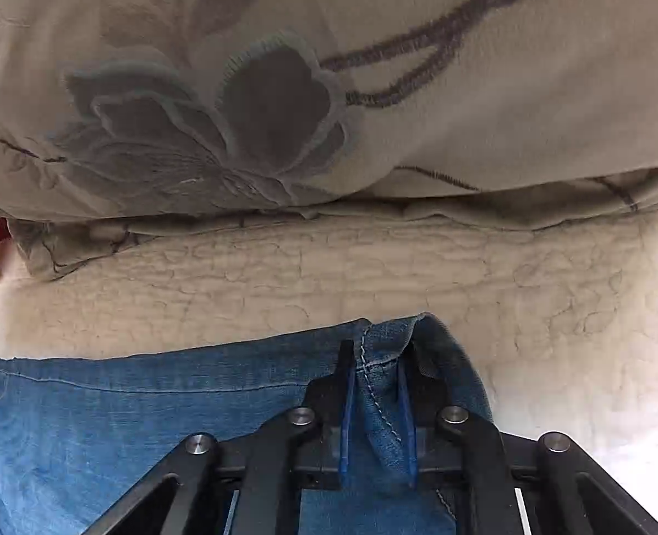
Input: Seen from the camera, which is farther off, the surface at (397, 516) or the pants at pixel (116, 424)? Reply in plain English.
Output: Of the surface at (397, 516) and the pants at pixel (116, 424), the more distant from the viewpoint is the pants at pixel (116, 424).
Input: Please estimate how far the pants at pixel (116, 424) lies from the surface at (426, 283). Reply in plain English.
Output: The 3D distance between the pants at pixel (116, 424) and the surface at (426, 283) comes to 19.1 cm.
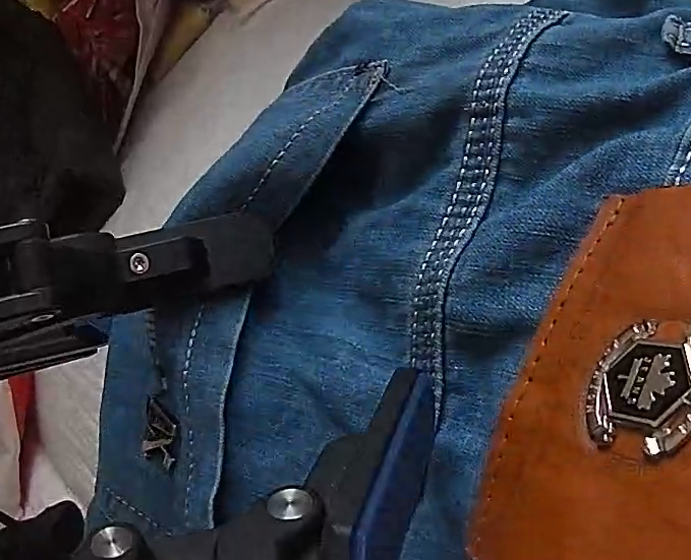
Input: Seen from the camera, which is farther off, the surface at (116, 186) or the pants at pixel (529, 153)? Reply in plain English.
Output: Of the surface at (116, 186) and the pants at pixel (529, 153), the more distant from the viewpoint is the surface at (116, 186).
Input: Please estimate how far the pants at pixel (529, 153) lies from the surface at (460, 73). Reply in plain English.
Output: The 3D distance between the pants at pixel (529, 153) and the surface at (460, 73) comes to 3.2 cm.
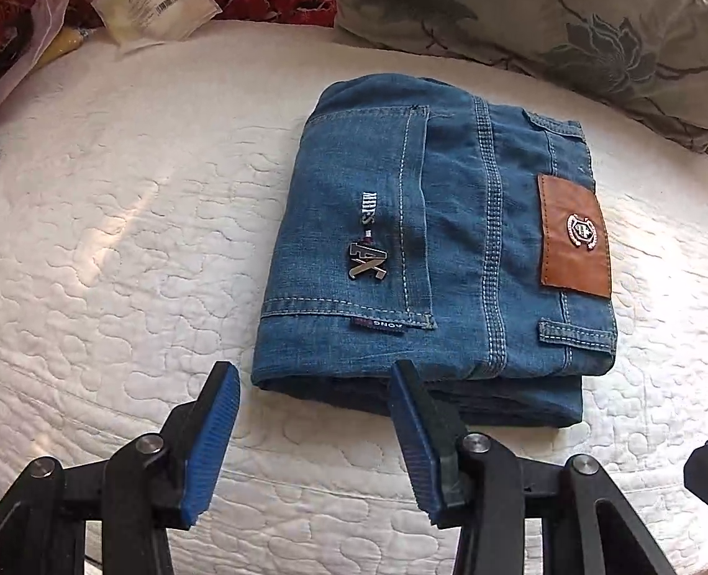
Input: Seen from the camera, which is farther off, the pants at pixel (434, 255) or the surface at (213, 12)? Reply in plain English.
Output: Of the pants at pixel (434, 255) and the surface at (213, 12), the more distant from the viewpoint is the surface at (213, 12).
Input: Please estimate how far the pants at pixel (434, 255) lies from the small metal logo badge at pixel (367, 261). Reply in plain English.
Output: The 3D distance between the pants at pixel (434, 255) and the small metal logo badge at pixel (367, 261) comes to 3.5 cm.
